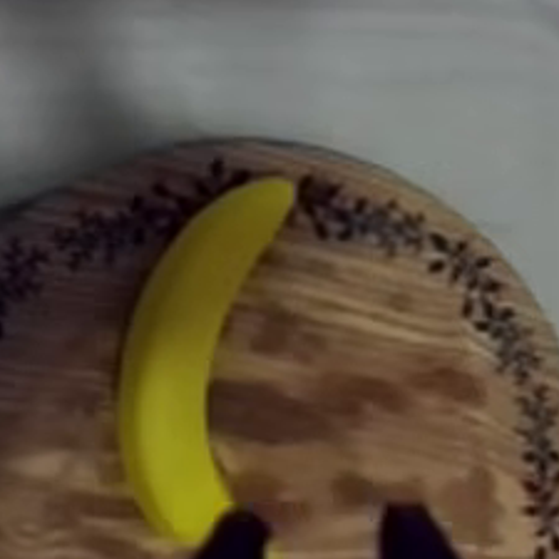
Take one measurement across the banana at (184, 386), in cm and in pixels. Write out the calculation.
True size ~ 12.2 cm
Opposite edges: (156, 527), (225, 191)
Size in pixels = sqrt((225 - 156)**2 + (527 - 191)**2) = 343 px
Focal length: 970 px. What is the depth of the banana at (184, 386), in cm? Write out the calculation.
Depth = focal length * true size / size in pixels = 970 * 12.2 / 343 = 34.5 cm
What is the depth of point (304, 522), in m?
0.382
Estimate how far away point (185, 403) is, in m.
0.331
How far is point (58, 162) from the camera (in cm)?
34.0
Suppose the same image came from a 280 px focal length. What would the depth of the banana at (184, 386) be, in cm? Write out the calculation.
Depth = focal length * true size / size in pixels = 280 * 12.2 / 343 = 10.0 cm
